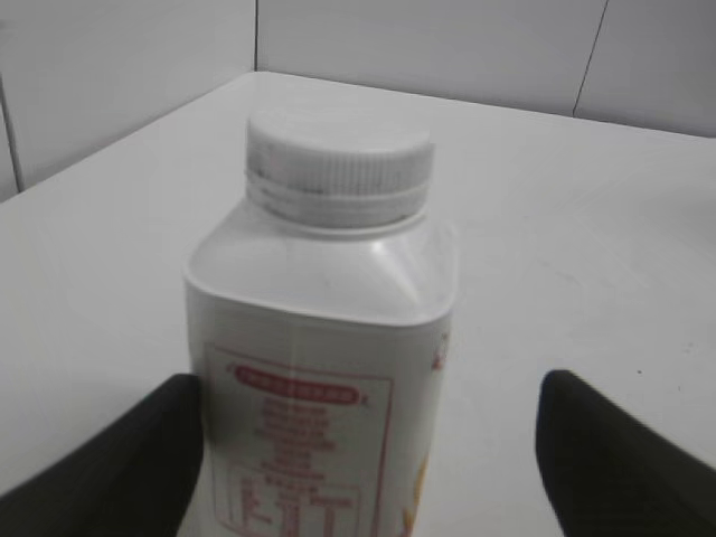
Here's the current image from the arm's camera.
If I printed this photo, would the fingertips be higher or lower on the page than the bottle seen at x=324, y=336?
lower
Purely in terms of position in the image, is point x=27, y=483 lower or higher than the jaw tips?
lower
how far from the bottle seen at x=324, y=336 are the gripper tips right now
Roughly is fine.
3 centimeters
